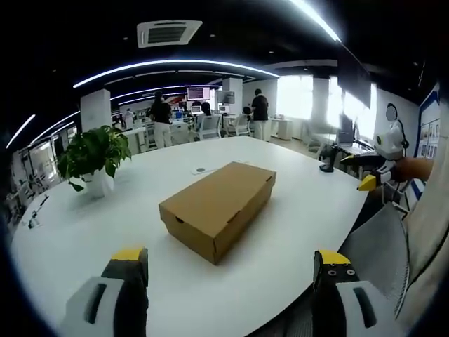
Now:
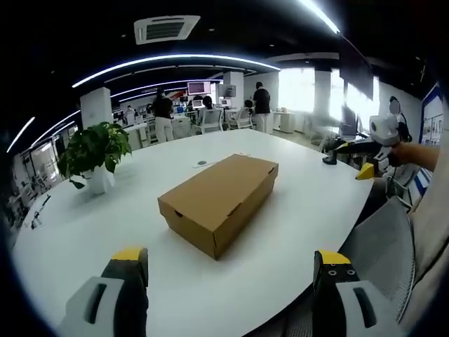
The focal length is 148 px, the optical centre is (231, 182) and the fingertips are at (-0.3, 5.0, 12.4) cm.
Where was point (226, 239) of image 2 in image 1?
[225, 244]
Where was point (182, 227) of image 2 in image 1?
[182, 232]
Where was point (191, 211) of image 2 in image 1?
[192, 218]
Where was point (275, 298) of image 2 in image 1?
[274, 301]
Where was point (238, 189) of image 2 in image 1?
[237, 196]
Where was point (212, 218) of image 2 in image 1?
[212, 225]
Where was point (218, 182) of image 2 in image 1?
[217, 190]
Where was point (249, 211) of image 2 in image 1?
[247, 218]
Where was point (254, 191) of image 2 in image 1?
[252, 198]
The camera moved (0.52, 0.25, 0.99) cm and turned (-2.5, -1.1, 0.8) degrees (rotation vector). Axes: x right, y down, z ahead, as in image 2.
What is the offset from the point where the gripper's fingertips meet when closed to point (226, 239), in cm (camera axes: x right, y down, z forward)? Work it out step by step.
Match in image 1: (225, 244)
Lens distortion: small
Corrected for the turn = (225, 244) rotated by (2.5, 1.1, -0.8) degrees = (229, 237)
Disparity in x = 229 − 226 = 3 px, too small to triangulate
Depth by eye ≈ 25.9 cm
Right of the camera ≈ -1.0 cm
Down from the camera ≈ 10.4 cm
Offset = (right, down, depth) − fingertips = (-1.0, 10.4, 25.9) − (-0.3, 5.0, 12.4) = (-0.7, 5.4, 13.5) cm
Between the fingers? no
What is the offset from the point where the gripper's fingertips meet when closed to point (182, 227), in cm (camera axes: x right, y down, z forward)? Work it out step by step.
Match in image 1: (182, 232)
Lens distortion: small
Corrected for the turn = (182, 232) rotated by (2.5, 1.1, -0.8) degrees = (186, 225)
Disparity in x = 186 − 182 = 4 px, too small to triangulate
Depth by eye ≈ 26.7 cm
Right of the camera ≈ -9.5 cm
Down from the camera ≈ 8.6 cm
Offset = (right, down, depth) − fingertips = (-9.5, 8.6, 26.7) − (-0.3, 5.0, 12.4) = (-9.2, 3.6, 14.3) cm
Between the fingers? no
